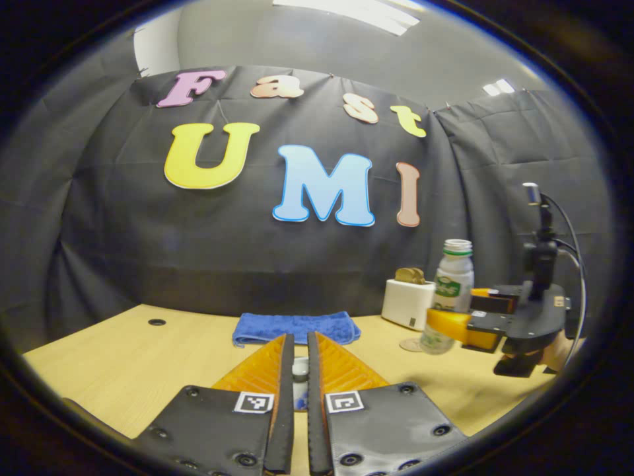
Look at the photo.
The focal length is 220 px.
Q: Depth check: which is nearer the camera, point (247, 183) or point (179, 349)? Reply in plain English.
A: The closer one is point (179, 349).
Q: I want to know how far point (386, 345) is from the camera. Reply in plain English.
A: Roughly 49.4 cm.
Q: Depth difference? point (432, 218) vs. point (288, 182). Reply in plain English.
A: 18.1 cm farther.
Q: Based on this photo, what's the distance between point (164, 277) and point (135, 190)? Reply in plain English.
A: Around 38.9 cm.
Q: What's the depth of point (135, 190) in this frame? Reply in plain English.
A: Point (135, 190) sits about 54.0 cm away.
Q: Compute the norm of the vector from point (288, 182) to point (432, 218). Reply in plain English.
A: Best guess: 68.2 cm.
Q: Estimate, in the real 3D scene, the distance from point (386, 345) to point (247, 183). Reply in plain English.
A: About 72.0 cm.
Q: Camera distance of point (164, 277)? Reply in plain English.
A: The depth is 57.3 cm.
